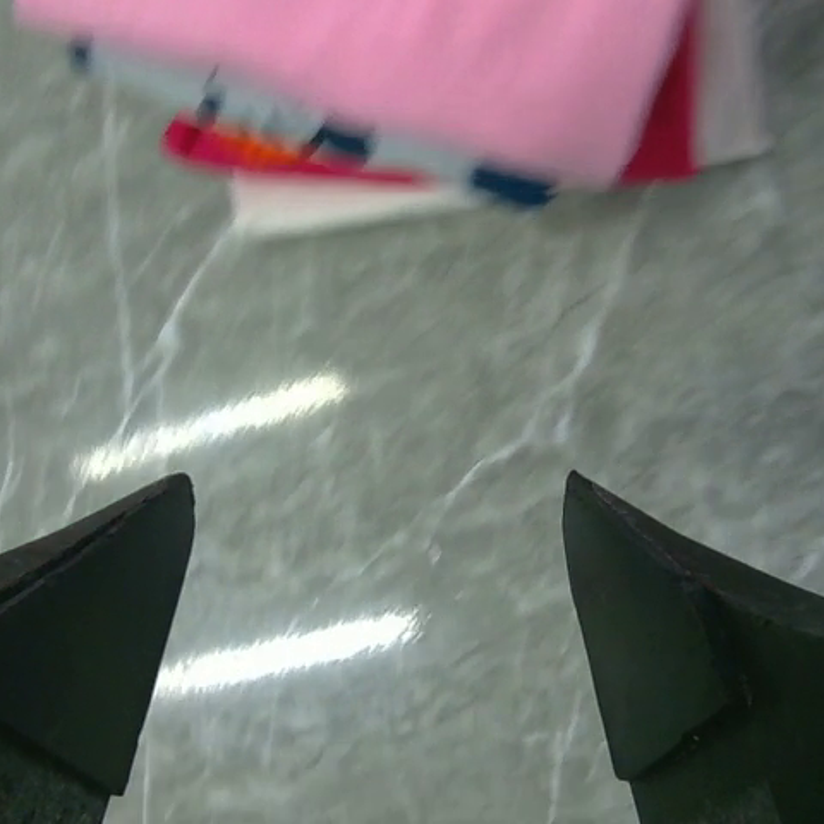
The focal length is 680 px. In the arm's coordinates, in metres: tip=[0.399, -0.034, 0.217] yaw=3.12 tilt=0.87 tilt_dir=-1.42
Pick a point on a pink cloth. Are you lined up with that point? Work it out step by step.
Pink cloth: at (543, 86)
Where the gripper would land if lowered vertically: (468, 437)
Gap right in the picture ≈ 0.037 m
Gap up in the picture ≈ 0.116 m
Picture right, in the arm's axes = (cos(yaw), sin(yaw)) = (cos(3.12), sin(3.12)) = (-1.000, 0.022)
Picture up, in the arm's axes = (-sin(yaw), cos(yaw)) = (-0.022, -1.000)
Move = gap right × picture right + gap up × picture up = 0.037 × (-1.000, 0.022) + 0.116 × (-0.022, -1.000) = (-0.040, -0.115) m
Target = tip + move = (0.399, -0.034) + (-0.040, -0.115) = (0.359, -0.149) m
Distance to move = √((-0.040)² + (-0.115)²) = 0.122 m
Lined up (within 0.02 m)? 0.122 ≥ 0.02, so no
